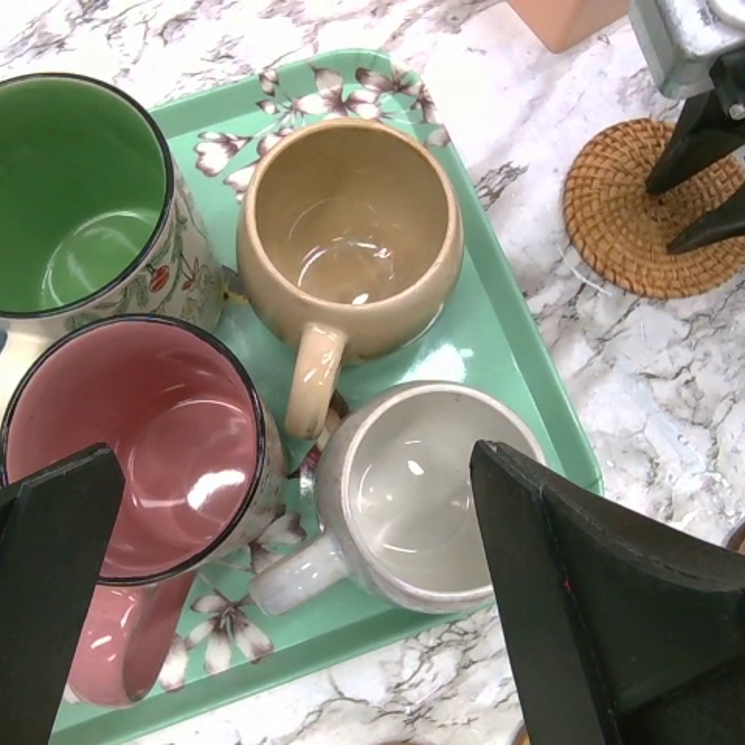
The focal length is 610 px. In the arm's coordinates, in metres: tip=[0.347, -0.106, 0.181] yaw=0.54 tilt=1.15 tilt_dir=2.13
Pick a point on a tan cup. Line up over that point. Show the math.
Tan cup: at (351, 228)
Going straight down, the gripper lands at: (313, 493)
Gap right in the picture ~ 0.017 m
Gap up in the picture ~ 0.138 m
Picture right, in the arm's axes = (cos(yaw), sin(yaw)) = (cos(0.54), sin(0.54)) = (0.858, 0.514)
Picture up, in the arm's axes = (-sin(yaw), cos(yaw)) = (-0.514, 0.858)
Move = gap right * picture right + gap up * picture up = 0.017 * (0.858, 0.514) + 0.138 * (-0.514, 0.858) = (-0.056, 0.127) m
Target = tip + move = (0.347, -0.106) + (-0.056, 0.127) = (0.291, 0.021) m
Length of the move = sqrt((-0.056)**2 + 0.127**2) = 0.139 m
Lined up before moving (within 0.02 m)? 0.139 >= 0.02, so no
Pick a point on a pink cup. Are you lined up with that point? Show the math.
Pink cup: at (154, 388)
Going straight down, the gripper lands at: (313, 493)
Gap right in the picture ~ -0.074 m
Gap up in the picture ~ 0.050 m
Picture right, in the arm's axes = (cos(yaw), sin(yaw)) = (cos(0.54), sin(0.54)) = (0.858, 0.514)
Picture up, in the arm's axes = (-sin(yaw), cos(yaw)) = (-0.514, 0.858)
Move = gap right * picture right + gap up * picture up = -0.074 * (0.858, 0.514) + 0.050 * (-0.514, 0.858) = (-0.089, 0.005) m
Target = tip + move = (0.347, -0.106) + (-0.089, 0.005) = (0.258, -0.101) m
Length of the move = sqrt((-0.089)**2 + 0.005**2) = 0.089 m
Lined up (within 0.02 m)? 0.089 >= 0.02, so no
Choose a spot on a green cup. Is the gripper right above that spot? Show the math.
Green cup: at (55, 221)
Going straight down, the gripper lands at: (313, 493)
Gap right in the picture ~ -0.130 m
Gap up in the picture ~ 0.136 m
Picture right, in the arm's axes = (cos(yaw), sin(yaw)) = (cos(0.54), sin(0.54)) = (0.858, 0.514)
Picture up, in the arm's axes = (-sin(yaw), cos(yaw)) = (-0.514, 0.858)
Move = gap right * picture right + gap up * picture up = -0.130 * (0.858, 0.514) + 0.136 * (-0.514, 0.858) = (-0.181, 0.050) m
Target = tip + move = (0.347, -0.106) + (-0.181, 0.050) = (0.166, -0.056) m
Length of the move = sqrt((-0.181)**2 + 0.050**2) = 0.188 m
Lined up (within 0.02 m)? 0.188 >= 0.02, so no
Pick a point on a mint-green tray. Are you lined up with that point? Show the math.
Mint-green tray: at (485, 345)
Going straight down, the gripper lands at: (313, 493)
Gap right in the picture ~ 0.087 m
Gap up in the picture ~ 0.083 m
Picture right, in the arm's axes = (cos(yaw), sin(yaw)) = (cos(0.54), sin(0.54)) = (0.858, 0.514)
Picture up, in the arm's axes = (-sin(yaw), cos(yaw)) = (-0.514, 0.858)
Move = gap right * picture right + gap up * picture up = 0.087 * (0.858, 0.514) + 0.083 * (-0.514, 0.858) = (0.032, 0.116) m
Target = tip + move = (0.347, -0.106) + (0.032, 0.116) = (0.379, 0.010) m
Length of the move = sqrt(0.032**2 + 0.116**2) = 0.120 m
Lined up (within 0.02 m)? 0.120 >= 0.02, so no
